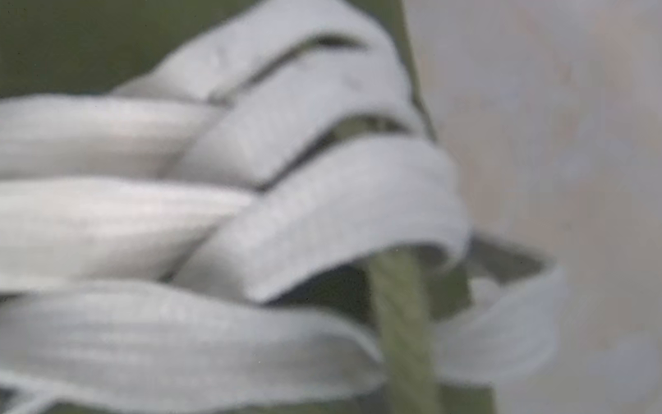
what is distance of the spot at pixel x=653, y=258 to the camera
0.170 m

What's the camera's distance to the spot at pixel x=535, y=388?
0.162 m

Depth estimate for the spot at pixel x=549, y=53, please.
0.171 m

Distance between the spot at pixel x=549, y=53 and the spot at pixel x=653, y=258 please
0.054 m

How much is the distance from the spot at pixel x=448, y=30 to the spot at pixel x=521, y=218?
0.050 m

Along the viewing direction, how far away is the spot at pixel x=448, y=30?
0.168 m

Tell me the distance between the camera and the spot at pixel x=521, y=218.
0.165 m

